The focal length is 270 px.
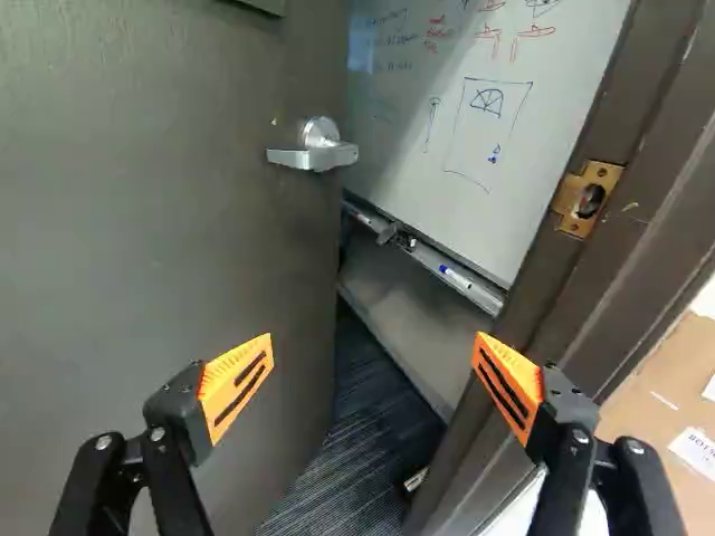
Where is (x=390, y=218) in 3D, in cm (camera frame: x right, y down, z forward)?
(8.8, -23.4, 103.9)

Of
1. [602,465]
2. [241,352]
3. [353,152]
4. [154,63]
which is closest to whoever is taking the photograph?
[602,465]

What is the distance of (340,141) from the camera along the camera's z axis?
46.7cm

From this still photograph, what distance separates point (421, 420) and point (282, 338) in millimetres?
844

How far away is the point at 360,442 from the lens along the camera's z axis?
1026 millimetres

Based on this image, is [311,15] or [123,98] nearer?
[123,98]

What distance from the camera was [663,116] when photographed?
20.3 cm

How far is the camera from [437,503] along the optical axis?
603mm

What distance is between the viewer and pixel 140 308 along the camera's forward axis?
300 mm

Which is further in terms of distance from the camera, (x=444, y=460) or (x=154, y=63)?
(x=444, y=460)

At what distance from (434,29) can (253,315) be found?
34.14 inches

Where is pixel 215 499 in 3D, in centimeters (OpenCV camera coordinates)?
(-31.6, 45.9, 54.1)

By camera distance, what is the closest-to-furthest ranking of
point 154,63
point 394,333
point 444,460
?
point 154,63 → point 444,460 → point 394,333

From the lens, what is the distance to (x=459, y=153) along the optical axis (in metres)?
0.726

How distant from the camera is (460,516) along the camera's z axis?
0.545 meters

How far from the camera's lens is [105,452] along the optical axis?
0.094 metres

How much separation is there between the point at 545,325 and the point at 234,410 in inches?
13.17

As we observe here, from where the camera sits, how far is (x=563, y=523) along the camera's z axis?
76mm

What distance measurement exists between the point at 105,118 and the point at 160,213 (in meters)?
0.093

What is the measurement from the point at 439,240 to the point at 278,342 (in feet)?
1.870

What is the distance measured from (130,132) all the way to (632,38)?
17.68 inches

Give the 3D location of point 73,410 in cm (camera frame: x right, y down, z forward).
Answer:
(-31.1, 14.0, 27.0)
